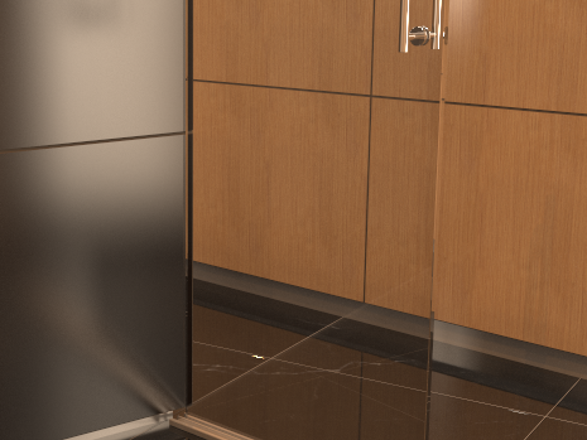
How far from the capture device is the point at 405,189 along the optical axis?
9.47ft

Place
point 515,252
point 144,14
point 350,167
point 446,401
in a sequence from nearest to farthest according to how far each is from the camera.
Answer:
point 350,167 → point 144,14 → point 446,401 → point 515,252

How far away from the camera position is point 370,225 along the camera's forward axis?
2973mm

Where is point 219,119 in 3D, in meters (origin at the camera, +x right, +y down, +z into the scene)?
(-0.22, -0.29, 3.25)

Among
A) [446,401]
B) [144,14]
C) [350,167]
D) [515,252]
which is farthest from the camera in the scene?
[515,252]

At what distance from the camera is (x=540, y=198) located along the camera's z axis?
4012 mm

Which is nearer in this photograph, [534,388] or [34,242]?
[34,242]

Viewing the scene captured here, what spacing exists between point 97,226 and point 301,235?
0.59 meters

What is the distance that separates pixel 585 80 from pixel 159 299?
1599mm

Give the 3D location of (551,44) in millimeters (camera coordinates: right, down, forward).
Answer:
(859, -591, 3894)

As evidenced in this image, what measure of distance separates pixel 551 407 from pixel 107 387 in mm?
1474

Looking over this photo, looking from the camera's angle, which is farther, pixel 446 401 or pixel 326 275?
pixel 446 401

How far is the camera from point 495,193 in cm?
412

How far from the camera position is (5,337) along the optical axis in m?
3.07

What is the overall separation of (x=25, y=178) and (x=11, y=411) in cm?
67

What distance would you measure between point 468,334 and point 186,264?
138 centimetres

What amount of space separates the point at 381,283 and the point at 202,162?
691 millimetres

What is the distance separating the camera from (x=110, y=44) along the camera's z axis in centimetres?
313

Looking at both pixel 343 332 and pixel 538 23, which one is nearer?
pixel 343 332

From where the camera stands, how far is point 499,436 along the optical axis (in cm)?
355

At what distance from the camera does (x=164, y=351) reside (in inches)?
136

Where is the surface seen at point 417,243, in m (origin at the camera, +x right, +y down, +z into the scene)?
(0.31, 0.06, 2.89)

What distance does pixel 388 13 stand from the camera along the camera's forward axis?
2.84m
